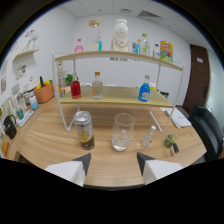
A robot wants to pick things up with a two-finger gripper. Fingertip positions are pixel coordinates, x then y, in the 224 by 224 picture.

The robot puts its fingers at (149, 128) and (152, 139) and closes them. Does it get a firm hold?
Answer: Yes

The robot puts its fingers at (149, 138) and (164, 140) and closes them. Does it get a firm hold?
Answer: No

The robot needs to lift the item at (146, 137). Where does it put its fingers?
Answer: [[142, 131], [158, 137]]

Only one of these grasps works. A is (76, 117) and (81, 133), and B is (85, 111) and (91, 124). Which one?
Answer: A

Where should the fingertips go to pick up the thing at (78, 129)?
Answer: [[71, 125], [94, 120]]

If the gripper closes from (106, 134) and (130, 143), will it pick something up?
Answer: No

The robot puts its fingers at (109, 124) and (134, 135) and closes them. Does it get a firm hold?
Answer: Yes

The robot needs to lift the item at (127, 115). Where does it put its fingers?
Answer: [[111, 124], [136, 128]]

